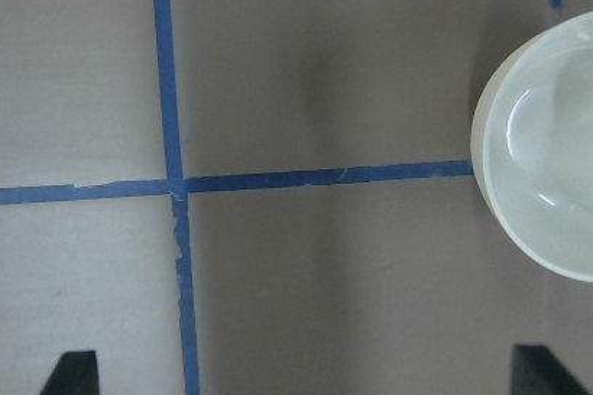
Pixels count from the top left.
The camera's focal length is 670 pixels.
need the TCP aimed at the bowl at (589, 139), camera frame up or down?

It has to go up to point at the bowl at (589, 139).

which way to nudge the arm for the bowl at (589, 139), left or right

Right!

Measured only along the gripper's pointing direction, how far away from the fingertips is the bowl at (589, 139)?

Around 270 mm forward.

